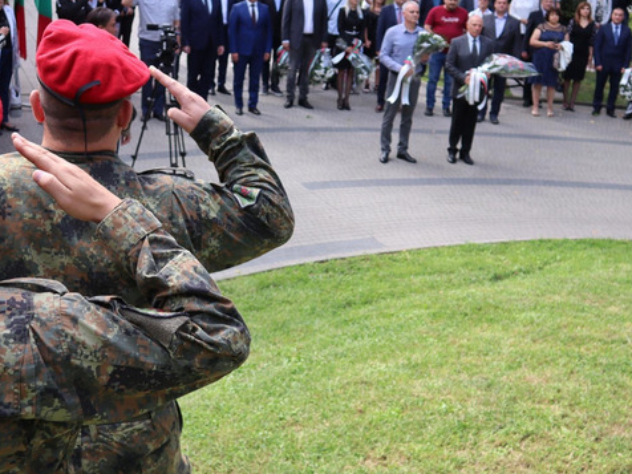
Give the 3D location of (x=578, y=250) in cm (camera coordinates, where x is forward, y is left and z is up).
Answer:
(961, -260, -13)

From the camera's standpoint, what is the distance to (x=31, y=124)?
13979 mm

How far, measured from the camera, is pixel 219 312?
2.15 meters

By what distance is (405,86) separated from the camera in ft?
42.0

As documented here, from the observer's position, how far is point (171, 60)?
12.1 metres

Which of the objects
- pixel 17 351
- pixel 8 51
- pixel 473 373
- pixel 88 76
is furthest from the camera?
pixel 8 51

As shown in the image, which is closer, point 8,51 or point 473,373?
point 473,373

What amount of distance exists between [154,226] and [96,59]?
2.58 feet

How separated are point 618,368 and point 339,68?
10.9m

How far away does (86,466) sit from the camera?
2.88 meters

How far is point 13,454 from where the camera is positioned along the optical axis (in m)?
2.12

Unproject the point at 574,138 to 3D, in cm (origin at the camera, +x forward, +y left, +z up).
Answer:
(1566, -418, 159)

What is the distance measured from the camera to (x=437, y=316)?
7254mm

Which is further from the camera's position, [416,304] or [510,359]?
[416,304]

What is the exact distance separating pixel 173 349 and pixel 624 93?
52.8ft

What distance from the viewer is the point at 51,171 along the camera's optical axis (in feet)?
7.34

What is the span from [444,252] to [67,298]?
24.5 feet

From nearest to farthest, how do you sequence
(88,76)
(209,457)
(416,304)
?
(88,76) → (209,457) → (416,304)

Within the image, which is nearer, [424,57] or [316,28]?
[424,57]

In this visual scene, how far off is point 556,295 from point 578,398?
2.19m

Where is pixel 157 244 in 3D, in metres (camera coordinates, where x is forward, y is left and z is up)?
(2.25, 0.37, -0.02)

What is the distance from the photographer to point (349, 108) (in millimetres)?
16562

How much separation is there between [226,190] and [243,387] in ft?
10.2
